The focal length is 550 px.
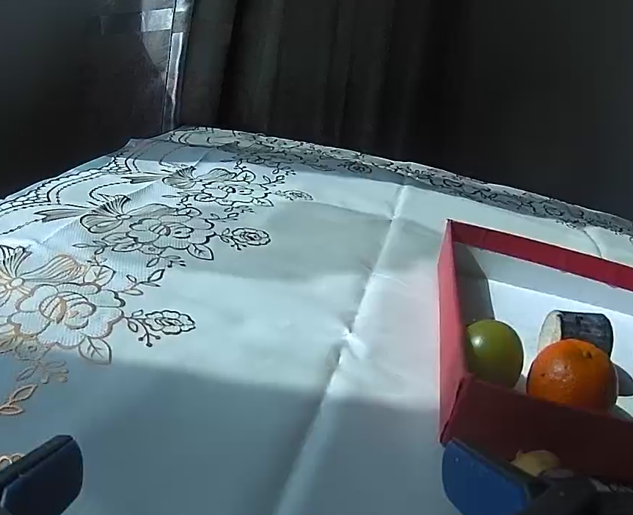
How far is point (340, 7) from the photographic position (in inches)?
33.66

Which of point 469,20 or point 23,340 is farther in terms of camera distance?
point 469,20

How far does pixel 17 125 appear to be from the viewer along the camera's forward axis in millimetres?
678

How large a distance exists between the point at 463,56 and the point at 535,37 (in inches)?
7.51

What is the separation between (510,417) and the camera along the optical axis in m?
0.193

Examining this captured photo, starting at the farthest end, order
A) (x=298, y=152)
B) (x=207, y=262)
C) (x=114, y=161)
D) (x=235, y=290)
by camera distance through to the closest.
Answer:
(x=298, y=152)
(x=114, y=161)
(x=207, y=262)
(x=235, y=290)

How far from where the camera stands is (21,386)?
0.637ft

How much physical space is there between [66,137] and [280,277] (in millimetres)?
581

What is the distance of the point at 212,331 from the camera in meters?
0.257

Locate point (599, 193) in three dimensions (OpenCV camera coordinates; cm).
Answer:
(69.8, -16.9, 121.4)

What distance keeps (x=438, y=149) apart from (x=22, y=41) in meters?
1.011

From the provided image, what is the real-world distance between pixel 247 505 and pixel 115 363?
0.093 metres

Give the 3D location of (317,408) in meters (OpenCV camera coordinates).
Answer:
(0.001, 0.062, 0.219)

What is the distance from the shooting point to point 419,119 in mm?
1261

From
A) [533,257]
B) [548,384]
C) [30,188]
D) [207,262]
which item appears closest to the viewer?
[548,384]

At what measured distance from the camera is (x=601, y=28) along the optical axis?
1109 millimetres

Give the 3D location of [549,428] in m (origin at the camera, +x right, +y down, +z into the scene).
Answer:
(0.091, 0.064, 0.190)

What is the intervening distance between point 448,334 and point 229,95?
590 millimetres

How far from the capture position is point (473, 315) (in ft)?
1.020

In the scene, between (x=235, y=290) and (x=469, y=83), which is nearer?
(x=235, y=290)

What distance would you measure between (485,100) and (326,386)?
47.84 inches

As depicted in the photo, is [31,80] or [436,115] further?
[436,115]

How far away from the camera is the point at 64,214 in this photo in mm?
360
